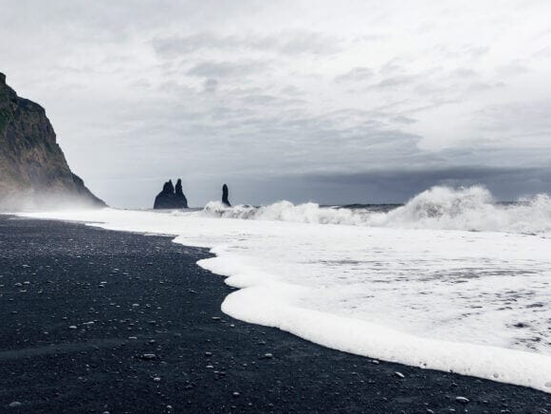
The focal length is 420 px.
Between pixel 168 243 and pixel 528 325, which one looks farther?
pixel 168 243

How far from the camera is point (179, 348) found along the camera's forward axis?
14.0ft

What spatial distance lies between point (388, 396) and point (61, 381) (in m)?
2.71

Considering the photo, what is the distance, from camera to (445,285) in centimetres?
783

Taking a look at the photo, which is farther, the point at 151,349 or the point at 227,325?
the point at 227,325

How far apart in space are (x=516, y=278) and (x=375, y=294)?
12.2 feet

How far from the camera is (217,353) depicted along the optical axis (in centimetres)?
419

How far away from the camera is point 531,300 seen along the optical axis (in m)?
6.83

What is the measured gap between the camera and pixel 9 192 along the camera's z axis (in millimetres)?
72953

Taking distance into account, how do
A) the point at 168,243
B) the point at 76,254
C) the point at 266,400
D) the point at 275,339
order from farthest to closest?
the point at 168,243 > the point at 76,254 > the point at 275,339 > the point at 266,400

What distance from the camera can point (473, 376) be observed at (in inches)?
158

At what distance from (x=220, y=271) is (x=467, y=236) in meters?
14.1

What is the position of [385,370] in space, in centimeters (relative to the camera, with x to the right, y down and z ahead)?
(103, 156, 405)

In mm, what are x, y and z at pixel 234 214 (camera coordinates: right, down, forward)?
(-4112, 741, 40419)

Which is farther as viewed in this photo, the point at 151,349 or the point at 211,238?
the point at 211,238

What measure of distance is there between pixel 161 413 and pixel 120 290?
4.14 meters

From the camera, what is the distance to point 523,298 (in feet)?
22.7

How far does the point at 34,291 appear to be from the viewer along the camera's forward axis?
6.26 m

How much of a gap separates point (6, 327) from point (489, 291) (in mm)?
7275

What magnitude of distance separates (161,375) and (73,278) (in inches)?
182

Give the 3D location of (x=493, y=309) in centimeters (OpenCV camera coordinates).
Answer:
(308, 146, 620)

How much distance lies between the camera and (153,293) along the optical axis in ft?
21.4

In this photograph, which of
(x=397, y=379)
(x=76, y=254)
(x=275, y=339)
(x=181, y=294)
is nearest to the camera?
(x=397, y=379)
